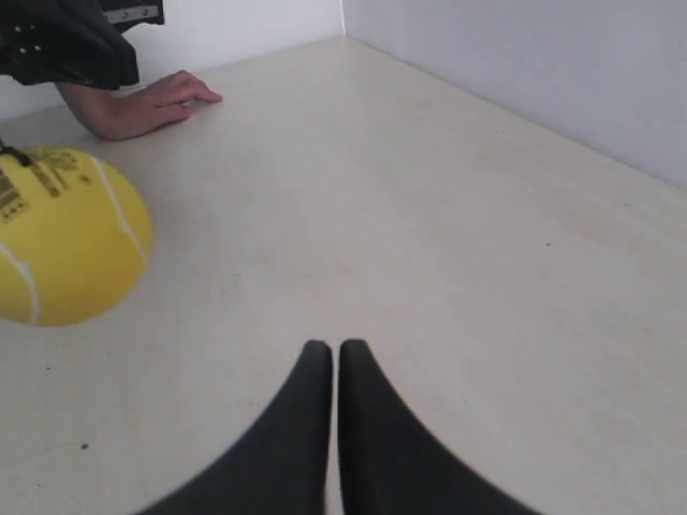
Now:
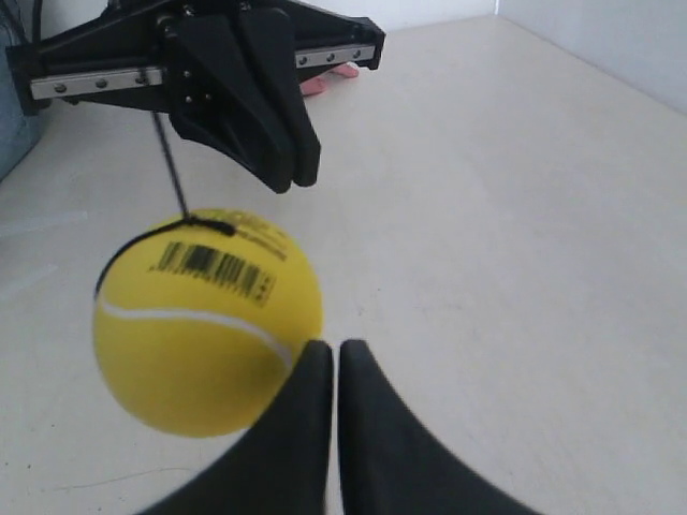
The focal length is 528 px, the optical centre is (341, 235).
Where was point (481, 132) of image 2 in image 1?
[329, 135]
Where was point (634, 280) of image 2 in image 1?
[443, 232]
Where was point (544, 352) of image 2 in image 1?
[372, 296]
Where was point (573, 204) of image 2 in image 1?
[401, 182]
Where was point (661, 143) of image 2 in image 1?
[472, 125]
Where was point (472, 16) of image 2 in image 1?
[324, 38]
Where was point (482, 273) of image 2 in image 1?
[326, 246]
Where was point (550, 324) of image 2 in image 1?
[377, 275]
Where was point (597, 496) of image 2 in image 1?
[406, 389]
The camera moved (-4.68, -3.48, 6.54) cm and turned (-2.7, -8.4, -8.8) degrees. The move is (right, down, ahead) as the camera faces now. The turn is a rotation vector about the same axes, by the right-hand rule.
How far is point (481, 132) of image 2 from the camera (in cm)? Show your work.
In image 1: (329, 135)
Lens distortion: small
With the camera's turn undone = (329, 135) rotated by (2.7, 8.4, 8.8) degrees = (425, 113)
Shift in x = 425 − 481 = -56 px
Pixels from centre = 425 − 341 = 84 px
Depth = (focal length × move right − pixels from centre × move ahead) ÷ shift = (528 × (-4.68) − 84 × 6.54) ÷ (-56) = (-2471.04 − 549.36) ÷ (-56) = -3020.4 ÷ (-56) = 53.9 cm
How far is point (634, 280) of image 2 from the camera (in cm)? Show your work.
In image 1: (443, 232)
Lens distortion: small
With the camera's turn undone = (443, 232) rotated by (2.7, 8.4, 8.8) degrees = (527, 229)
Shift in x = 527 − 634 = -107 px
Pixels from centre = 527 − 341 = 186 px
Depth = (focal length × move right − pixels from centre × move ahead) ÷ shift = (528 × (-4.68) − 186 × 6.54) ÷ (-107) = (-2471.04 − 1216.44) ÷ (-107) = -3687.48 ÷ (-107) = 34.5 cm
